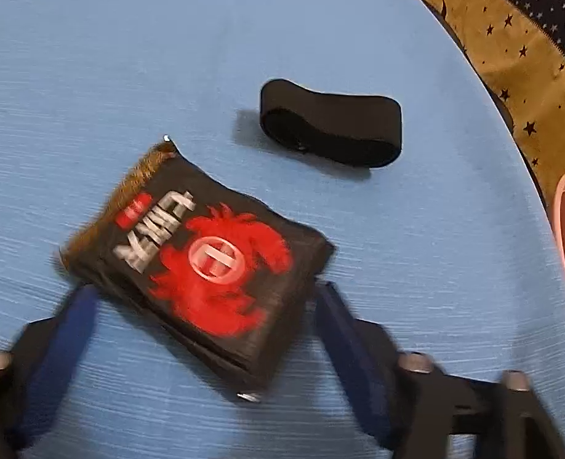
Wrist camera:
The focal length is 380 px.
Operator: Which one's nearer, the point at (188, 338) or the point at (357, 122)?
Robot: I'd say the point at (188, 338).
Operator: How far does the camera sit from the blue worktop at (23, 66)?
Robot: 15.9 centimeters from the camera.
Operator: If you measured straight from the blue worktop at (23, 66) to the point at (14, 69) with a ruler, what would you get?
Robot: It comes to 0.6 centimeters.
